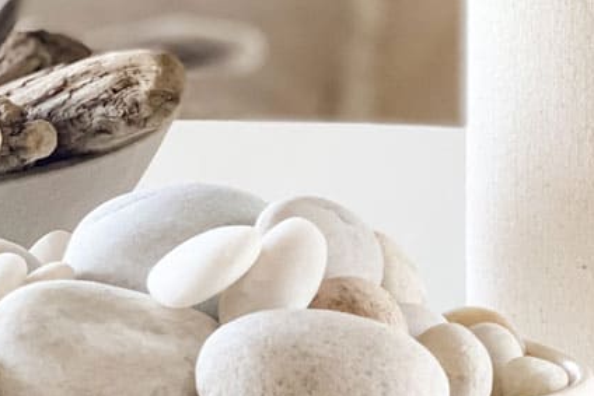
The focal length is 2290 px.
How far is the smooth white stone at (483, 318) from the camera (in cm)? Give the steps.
Edge pixels: (445, 317), (506, 319)
Real size ~ 1.7 cm
Size in the image = sqrt((506 - 445)**2 + (319 - 317)**2) = 61 px
Depth = focal length * real size / size in the image = 2290 * 1.7 / 61 = 63.8 cm
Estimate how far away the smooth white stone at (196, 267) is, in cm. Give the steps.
Edge pixels: (152, 299), (260, 231)
Real size ~ 3.2 cm
Size in the image = sqrt((260 - 152)**2 + (299 - 231)**2) = 128 px
Depth = focal length * real size / size in the image = 2290 * 3.2 / 128 = 57.2 cm
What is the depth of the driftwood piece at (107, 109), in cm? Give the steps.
Edge pixels: (29, 119), (181, 64)
Real size ~ 5.6 cm
Size in the image = sqrt((181 - 29)**2 + (119 - 64)**2) = 162 px
Depth = focal length * real size / size in the image = 2290 * 5.6 / 162 = 79.2 cm
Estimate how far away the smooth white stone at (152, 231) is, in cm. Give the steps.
Edge pixels: (77, 278), (231, 188)
Real size ~ 5.0 cm
Size in the image = sqrt((231 - 77)**2 + (278 - 188)**2) = 178 px
Depth = focal length * real size / size in the image = 2290 * 5.0 / 178 = 64.3 cm
